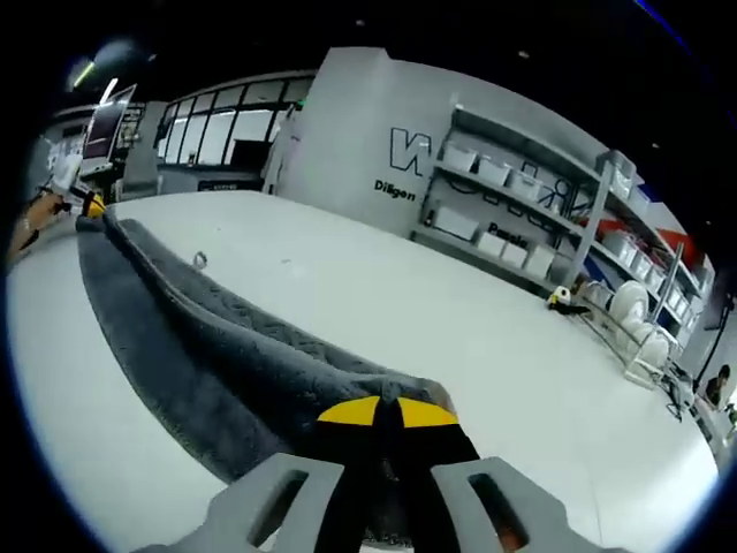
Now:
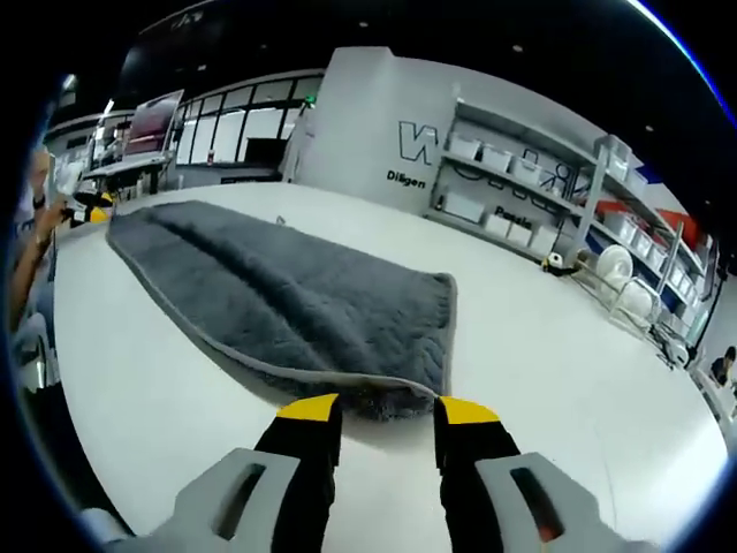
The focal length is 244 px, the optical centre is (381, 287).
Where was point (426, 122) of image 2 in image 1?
[420, 130]
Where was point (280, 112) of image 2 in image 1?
[269, 114]
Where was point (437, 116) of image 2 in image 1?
[431, 124]
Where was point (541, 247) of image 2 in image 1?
[537, 268]
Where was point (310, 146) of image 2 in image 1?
[295, 151]
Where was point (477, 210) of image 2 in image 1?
[469, 227]
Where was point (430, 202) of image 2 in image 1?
[419, 216]
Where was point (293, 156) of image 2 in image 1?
[276, 161]
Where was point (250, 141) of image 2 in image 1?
[237, 142]
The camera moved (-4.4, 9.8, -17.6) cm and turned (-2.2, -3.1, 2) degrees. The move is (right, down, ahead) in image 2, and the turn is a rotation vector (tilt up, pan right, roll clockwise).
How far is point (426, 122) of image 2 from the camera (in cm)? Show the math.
Same point in image 1: (420, 130)
Lens distortion: too large to triangulate
Depth ≈ 225.4 cm
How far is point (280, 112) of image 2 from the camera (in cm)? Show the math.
Same point in image 1: (269, 114)
Lens distortion: too large to triangulate
Depth ≈ 303.0 cm
